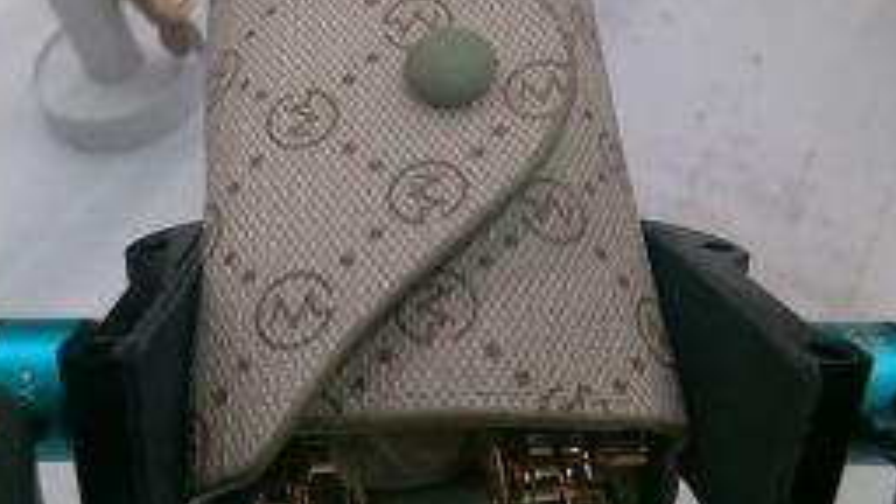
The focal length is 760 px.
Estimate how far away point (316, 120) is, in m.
0.096
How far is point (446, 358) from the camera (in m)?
0.085
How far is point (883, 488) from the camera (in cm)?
17.7
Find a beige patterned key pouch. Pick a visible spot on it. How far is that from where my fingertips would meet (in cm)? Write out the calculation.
Where the fingertips would meet: at (425, 320), depth ≈ 11.4 cm
Beige patterned key pouch: at (435, 348), depth ≈ 8.6 cm
Forward = object depth - fingertip depth = 8.6 - 11.4 = -2.8 cm
Right of the fingertips ≈ -0.1 cm
Down from the fingertips ≈ 0.1 cm
Total distance = √(forward² + right² + down²) = √((-2.8)² + (-0.1)² + 0.1²) = 2.8 cm
